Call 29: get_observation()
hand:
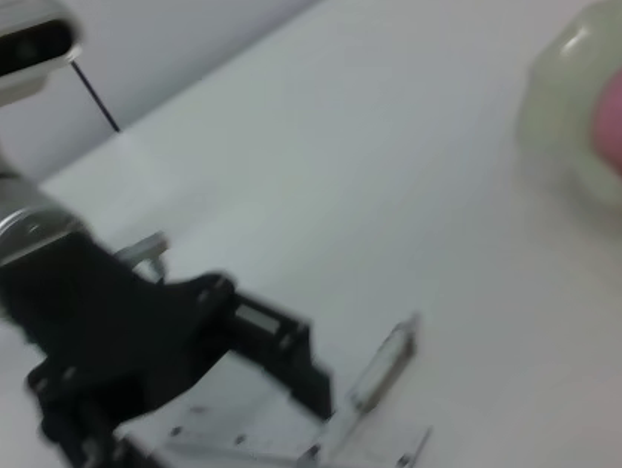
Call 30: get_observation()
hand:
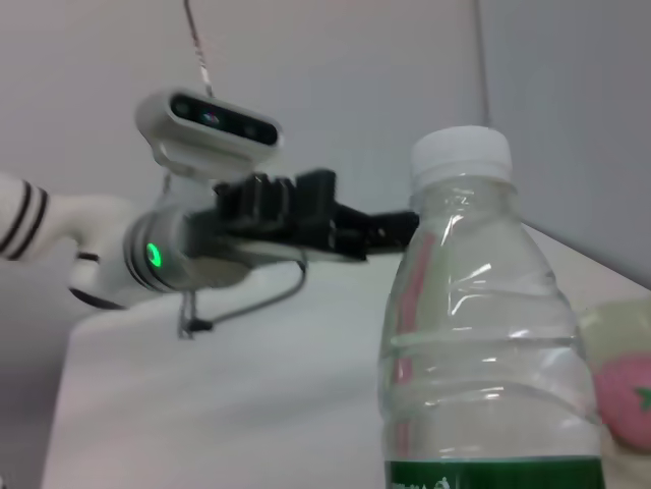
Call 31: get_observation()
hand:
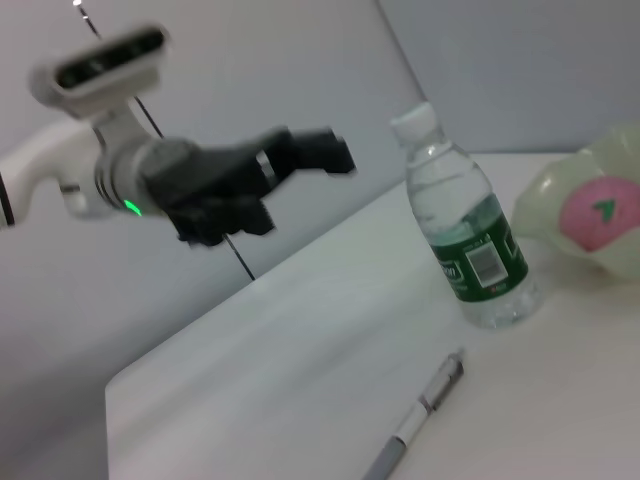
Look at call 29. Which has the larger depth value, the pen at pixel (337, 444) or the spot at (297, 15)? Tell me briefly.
The spot at (297, 15) lies farther out.
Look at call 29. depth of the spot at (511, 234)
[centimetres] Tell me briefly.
The spot at (511, 234) sits about 48.4 cm away.
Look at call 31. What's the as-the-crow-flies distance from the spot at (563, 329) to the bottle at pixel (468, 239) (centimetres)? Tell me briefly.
That's roughly 9.0 cm.
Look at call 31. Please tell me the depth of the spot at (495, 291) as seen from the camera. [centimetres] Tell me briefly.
Around 44.5 cm.
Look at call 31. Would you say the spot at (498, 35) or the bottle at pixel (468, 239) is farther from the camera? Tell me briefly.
The spot at (498, 35) is farther.
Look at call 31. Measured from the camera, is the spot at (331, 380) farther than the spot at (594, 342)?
yes
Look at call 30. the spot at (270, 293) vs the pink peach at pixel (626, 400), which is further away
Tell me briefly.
The spot at (270, 293), I'd say.
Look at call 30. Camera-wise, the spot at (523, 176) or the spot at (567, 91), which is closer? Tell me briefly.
The spot at (567, 91) is closer to the camera.
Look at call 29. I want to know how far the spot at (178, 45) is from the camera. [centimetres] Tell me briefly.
83.3 cm or so.
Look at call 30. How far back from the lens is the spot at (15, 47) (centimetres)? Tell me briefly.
Around 67.0 cm.
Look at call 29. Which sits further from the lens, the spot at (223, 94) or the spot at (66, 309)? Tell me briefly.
The spot at (223, 94) is farther.
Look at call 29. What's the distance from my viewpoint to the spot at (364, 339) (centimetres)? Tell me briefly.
46.9 cm, roughly.
